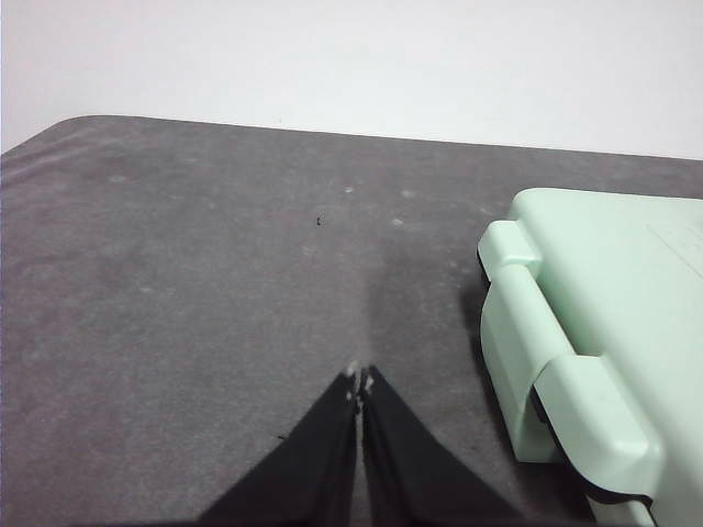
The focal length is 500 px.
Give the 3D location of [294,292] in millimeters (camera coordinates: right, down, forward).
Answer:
(-47, 21, 362)

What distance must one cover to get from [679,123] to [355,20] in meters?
0.473

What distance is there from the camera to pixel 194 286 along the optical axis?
1.178ft

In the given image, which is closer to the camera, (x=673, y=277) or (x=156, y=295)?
(x=673, y=277)

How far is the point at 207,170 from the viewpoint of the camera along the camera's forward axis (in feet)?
1.772

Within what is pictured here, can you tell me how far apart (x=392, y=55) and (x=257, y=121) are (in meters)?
0.198

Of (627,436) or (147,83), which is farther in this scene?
(147,83)

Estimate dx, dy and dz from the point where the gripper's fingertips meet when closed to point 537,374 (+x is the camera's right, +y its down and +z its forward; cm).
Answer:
(7.6, 1.9, 9.5)

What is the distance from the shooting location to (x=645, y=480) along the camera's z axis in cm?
17.3

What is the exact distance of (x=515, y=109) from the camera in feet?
2.251

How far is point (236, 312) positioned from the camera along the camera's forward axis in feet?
1.109

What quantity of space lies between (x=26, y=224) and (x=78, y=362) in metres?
0.193

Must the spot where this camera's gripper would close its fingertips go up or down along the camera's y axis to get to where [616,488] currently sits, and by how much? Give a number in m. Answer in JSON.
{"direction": "down", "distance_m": 0.049}

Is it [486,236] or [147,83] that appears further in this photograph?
[147,83]

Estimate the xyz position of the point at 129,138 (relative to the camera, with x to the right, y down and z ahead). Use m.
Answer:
(-0.281, -0.152, 0.611)

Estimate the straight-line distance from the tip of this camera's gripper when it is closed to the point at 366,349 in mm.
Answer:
195

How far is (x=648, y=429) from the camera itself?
6.92 inches

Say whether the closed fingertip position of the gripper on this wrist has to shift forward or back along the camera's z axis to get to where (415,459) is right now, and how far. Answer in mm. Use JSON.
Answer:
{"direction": "back", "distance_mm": 44}

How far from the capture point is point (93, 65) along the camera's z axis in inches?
25.06

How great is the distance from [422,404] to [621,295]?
0.118 metres

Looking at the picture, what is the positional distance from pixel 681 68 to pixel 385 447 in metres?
0.776

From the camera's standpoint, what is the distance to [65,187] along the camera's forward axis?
48.0 cm

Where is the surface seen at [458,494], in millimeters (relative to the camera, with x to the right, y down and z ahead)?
(14, 33, 71)

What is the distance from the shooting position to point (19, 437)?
24.4 cm

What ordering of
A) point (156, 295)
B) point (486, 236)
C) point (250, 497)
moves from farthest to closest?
point (156, 295)
point (486, 236)
point (250, 497)

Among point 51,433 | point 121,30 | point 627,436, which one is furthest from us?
point 121,30

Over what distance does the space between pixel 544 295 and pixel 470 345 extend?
77 millimetres
